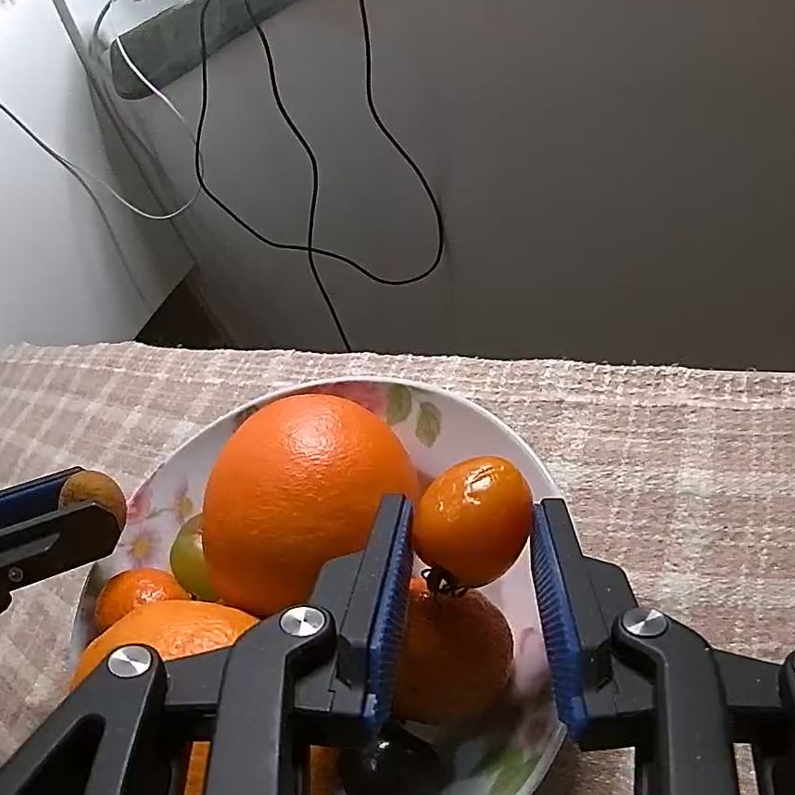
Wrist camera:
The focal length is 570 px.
A grasp on the glossy small orange tomato requires a jaw opening of about 27 mm.
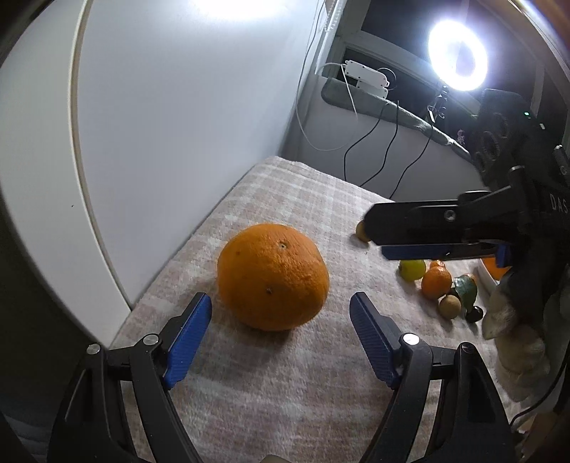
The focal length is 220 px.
A grasp on the large orange requires a jaw opening of about 69 mm.
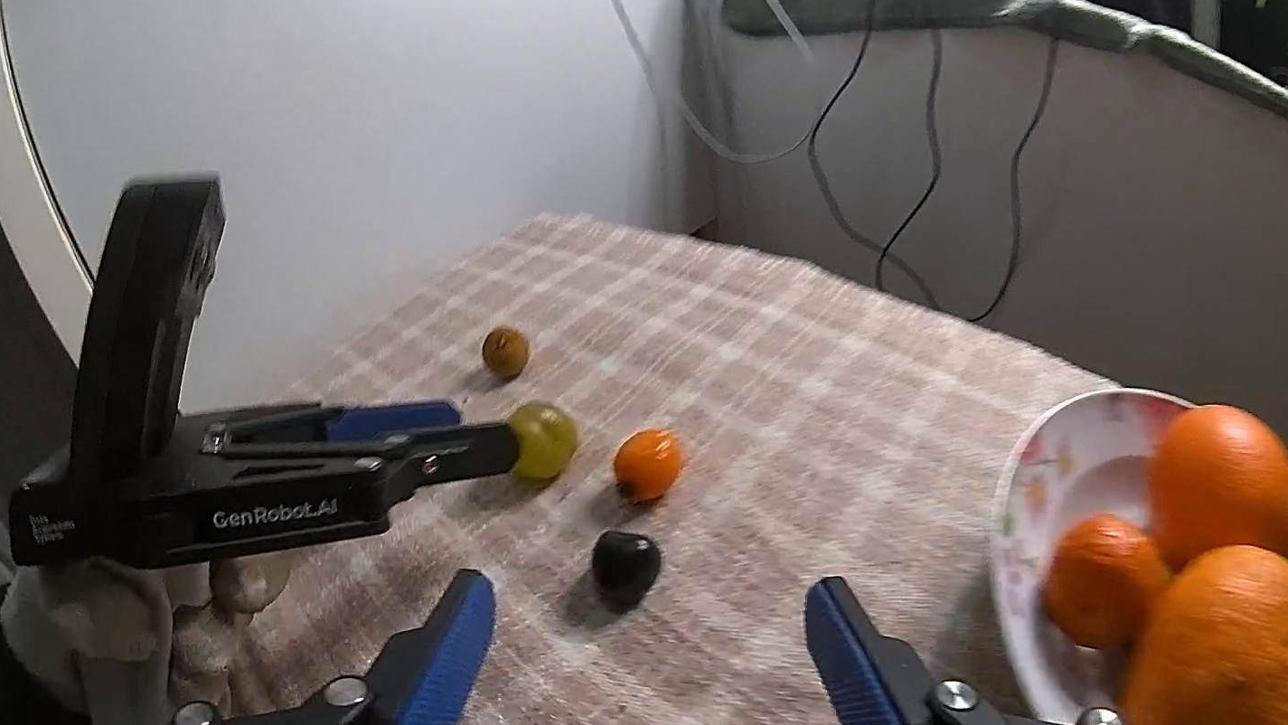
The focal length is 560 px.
A grasp on the small dark fruit at pixel (625, 564) requires a jaw opening of about 22 mm.
